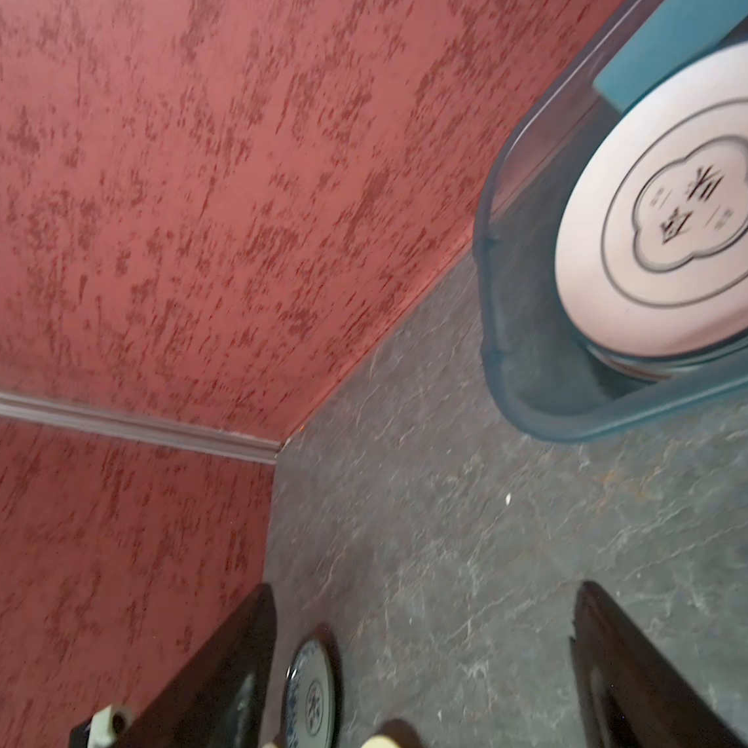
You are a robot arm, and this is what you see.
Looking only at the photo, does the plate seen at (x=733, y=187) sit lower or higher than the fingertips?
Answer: Higher.
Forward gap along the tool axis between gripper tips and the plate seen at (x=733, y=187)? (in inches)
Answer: About 7.9 inches.
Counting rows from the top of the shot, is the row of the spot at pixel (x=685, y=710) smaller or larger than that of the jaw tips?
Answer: Larger.
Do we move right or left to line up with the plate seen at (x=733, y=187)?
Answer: Right.
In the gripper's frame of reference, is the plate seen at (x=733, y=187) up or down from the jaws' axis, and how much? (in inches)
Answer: Up: 2.3 inches.
